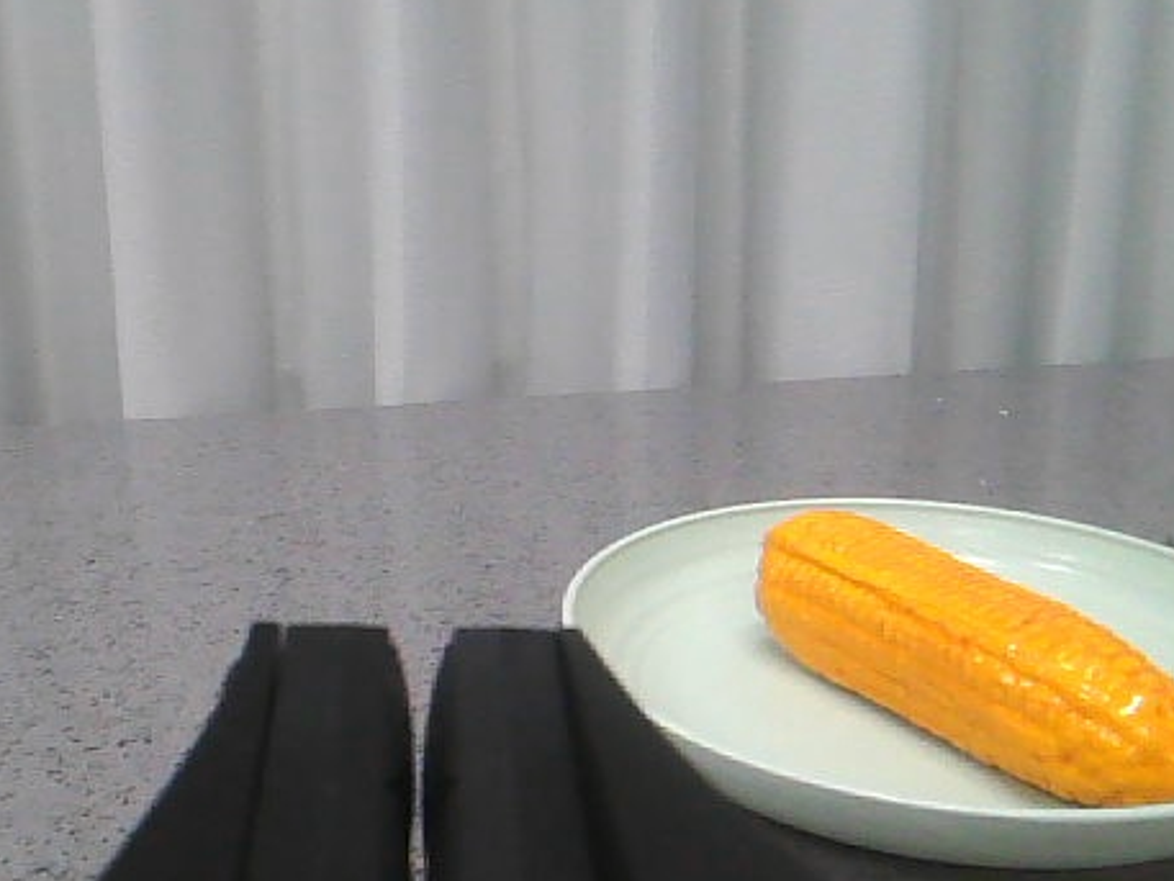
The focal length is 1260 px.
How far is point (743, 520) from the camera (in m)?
0.435
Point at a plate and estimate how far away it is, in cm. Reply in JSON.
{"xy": [779, 738], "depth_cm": 33.0}
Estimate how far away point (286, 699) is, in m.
0.101
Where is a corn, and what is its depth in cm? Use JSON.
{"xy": [956, 648], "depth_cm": 30.8}
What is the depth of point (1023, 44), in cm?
71.5
